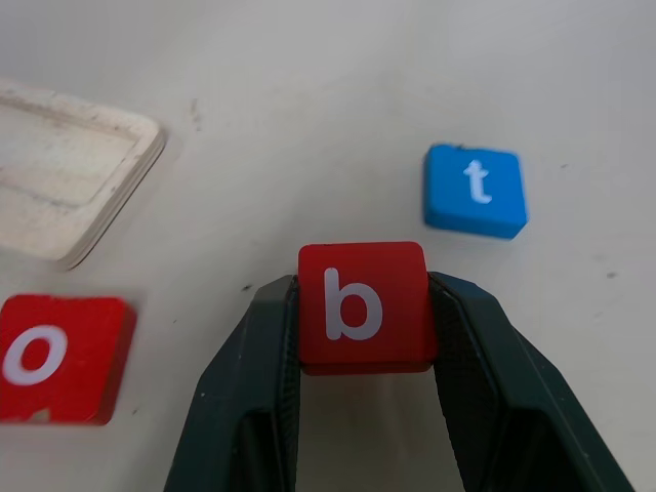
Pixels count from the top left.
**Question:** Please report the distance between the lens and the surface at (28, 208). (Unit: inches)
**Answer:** 4.7 in.

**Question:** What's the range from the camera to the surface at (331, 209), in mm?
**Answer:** 126 mm.

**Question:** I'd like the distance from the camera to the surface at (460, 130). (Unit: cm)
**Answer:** 14.3 cm.

